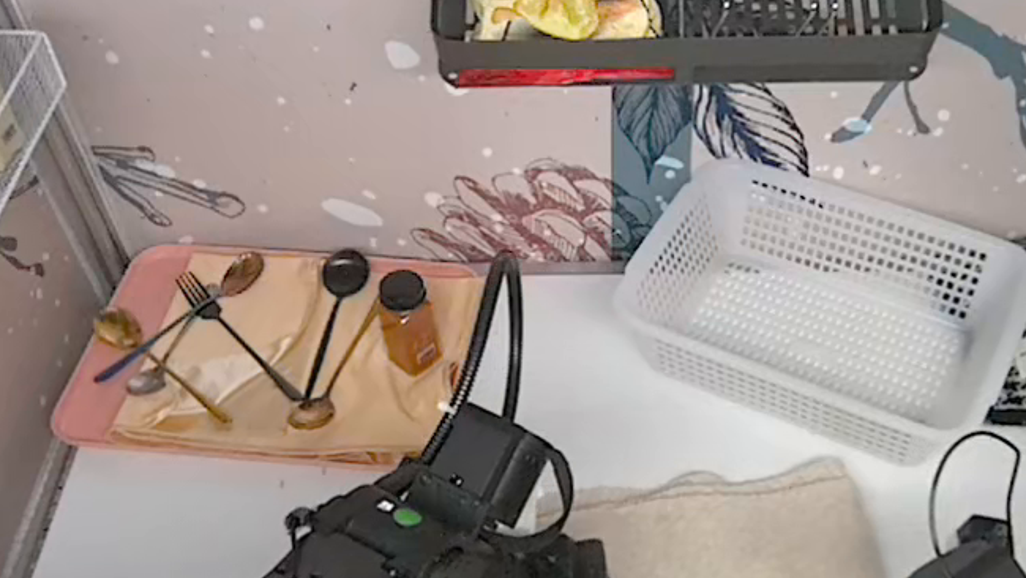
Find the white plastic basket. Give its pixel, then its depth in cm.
(823, 318), 118.9 cm
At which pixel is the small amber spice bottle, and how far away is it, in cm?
(411, 341), 110.4 cm
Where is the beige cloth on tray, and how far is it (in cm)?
(247, 352), 115.4 cm
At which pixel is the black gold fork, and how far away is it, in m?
(194, 294), 1.196 m
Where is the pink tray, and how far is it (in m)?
(242, 349), 1.155 m
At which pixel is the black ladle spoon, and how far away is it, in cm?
(346, 273), 121.1 cm
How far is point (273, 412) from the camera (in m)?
1.103
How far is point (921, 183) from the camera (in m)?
1.217
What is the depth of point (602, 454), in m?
1.081
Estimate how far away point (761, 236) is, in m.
1.216
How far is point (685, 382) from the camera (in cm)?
110.5
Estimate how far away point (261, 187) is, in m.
1.210
